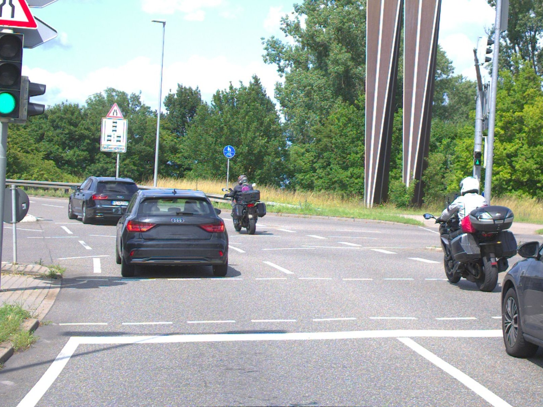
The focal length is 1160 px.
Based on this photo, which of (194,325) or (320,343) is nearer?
(320,343)

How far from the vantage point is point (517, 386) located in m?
8.91

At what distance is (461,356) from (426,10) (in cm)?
4819

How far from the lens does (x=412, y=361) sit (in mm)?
10220

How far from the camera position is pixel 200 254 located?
1799 centimetres

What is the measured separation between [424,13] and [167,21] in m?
12.8

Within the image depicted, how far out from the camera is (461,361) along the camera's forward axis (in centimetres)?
1027

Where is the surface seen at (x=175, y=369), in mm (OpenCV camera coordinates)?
(-815, 1407, 9905)

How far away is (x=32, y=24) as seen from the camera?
607 inches

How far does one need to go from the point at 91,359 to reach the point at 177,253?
763cm

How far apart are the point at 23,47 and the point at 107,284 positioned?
4118 mm

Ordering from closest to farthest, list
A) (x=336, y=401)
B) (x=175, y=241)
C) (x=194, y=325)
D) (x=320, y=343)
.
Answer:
(x=336, y=401) < (x=320, y=343) < (x=194, y=325) < (x=175, y=241)

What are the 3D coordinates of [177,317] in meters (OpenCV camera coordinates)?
(-1.09, 1.32, 13.55)

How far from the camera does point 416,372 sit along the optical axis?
378 inches

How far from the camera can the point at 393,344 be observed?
11.3m

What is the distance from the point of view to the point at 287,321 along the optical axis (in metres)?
13.2

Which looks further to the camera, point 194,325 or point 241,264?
point 241,264

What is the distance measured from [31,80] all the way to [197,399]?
7.87 metres

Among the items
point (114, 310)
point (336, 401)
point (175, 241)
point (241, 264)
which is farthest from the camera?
point (241, 264)

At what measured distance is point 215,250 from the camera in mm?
18090

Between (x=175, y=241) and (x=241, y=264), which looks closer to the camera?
(x=175, y=241)

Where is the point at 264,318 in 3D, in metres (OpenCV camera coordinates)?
(-0.08, 1.33, 13.52)

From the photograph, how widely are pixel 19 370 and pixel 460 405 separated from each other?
3.74 meters
